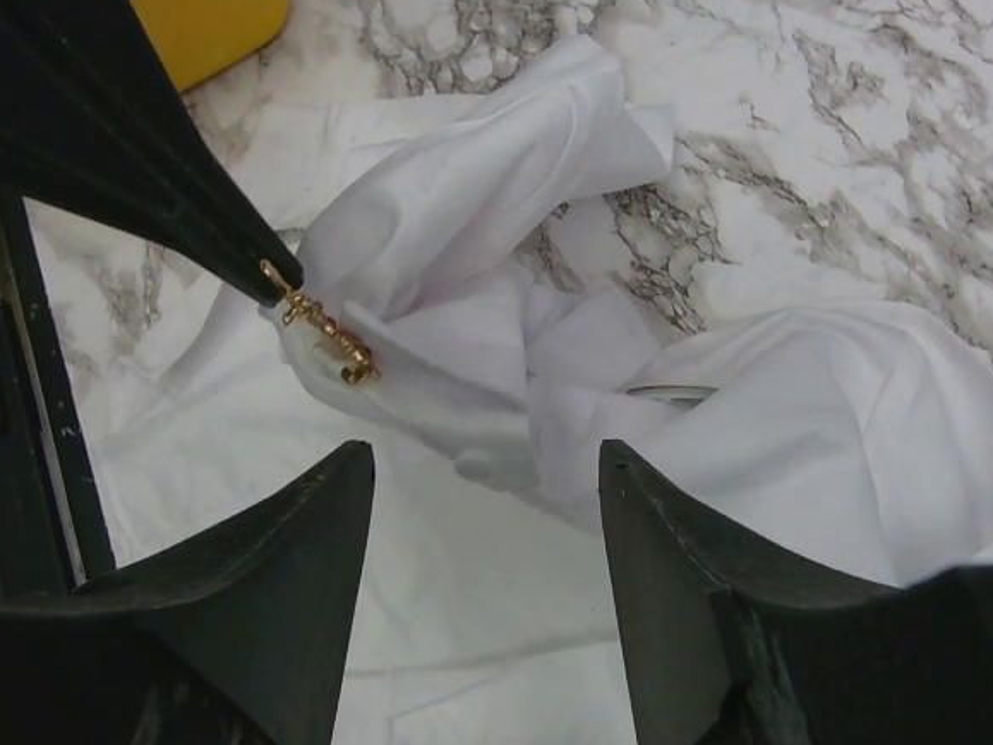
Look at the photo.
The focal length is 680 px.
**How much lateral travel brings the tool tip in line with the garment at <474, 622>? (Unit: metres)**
Left by 0.013 metres

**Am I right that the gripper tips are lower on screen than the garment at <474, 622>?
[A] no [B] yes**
A

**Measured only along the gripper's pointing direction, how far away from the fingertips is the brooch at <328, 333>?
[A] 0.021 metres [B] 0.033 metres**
B

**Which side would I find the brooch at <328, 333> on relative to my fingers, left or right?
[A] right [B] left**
B

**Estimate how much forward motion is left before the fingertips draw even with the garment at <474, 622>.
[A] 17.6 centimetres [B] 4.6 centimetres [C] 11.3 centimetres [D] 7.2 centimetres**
B

